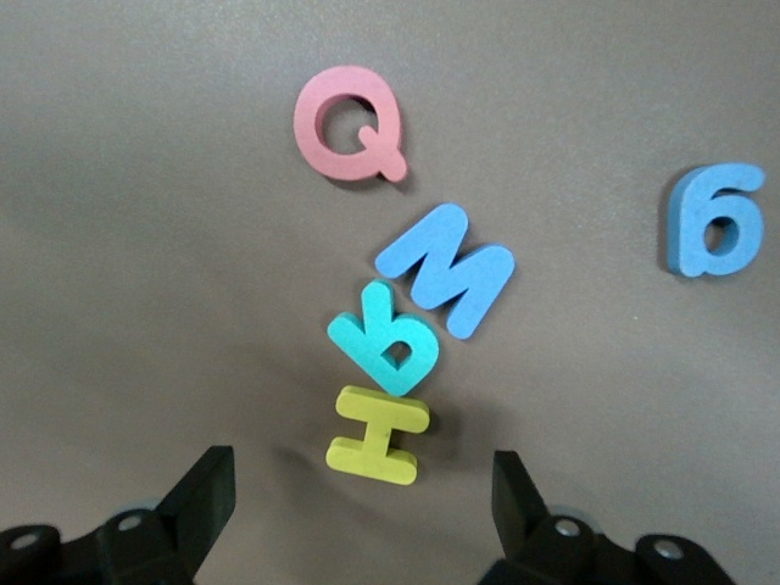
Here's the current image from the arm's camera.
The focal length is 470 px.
[request] Figure out the distance from the fingertips to the blue letter at pixel [480, 274]. [inches]
[reply] ~3 in
